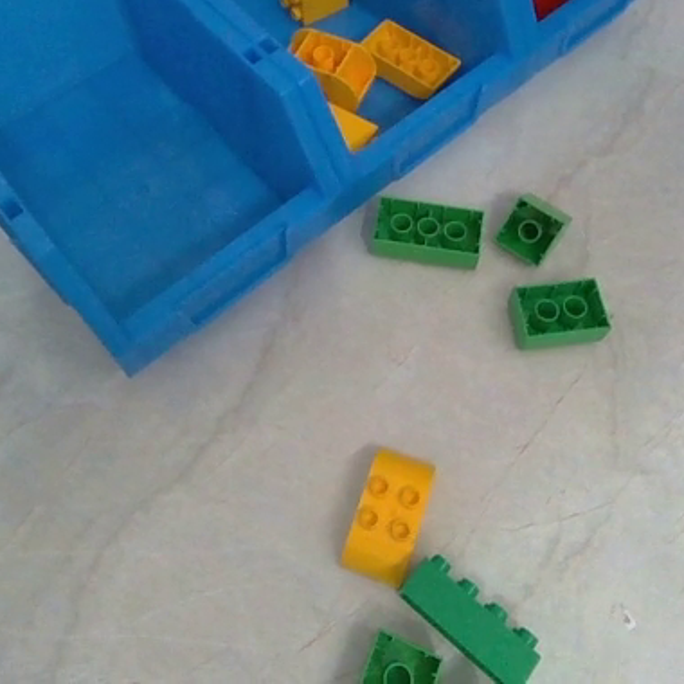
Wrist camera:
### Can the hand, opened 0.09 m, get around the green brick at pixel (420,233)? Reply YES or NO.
YES

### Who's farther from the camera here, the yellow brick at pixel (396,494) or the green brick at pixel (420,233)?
the green brick

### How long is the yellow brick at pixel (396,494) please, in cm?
5.9 cm

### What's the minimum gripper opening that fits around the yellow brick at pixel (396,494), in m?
0.031 m

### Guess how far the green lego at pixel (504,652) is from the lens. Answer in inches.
12.0 in

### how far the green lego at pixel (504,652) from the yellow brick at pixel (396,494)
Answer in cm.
8.3 cm

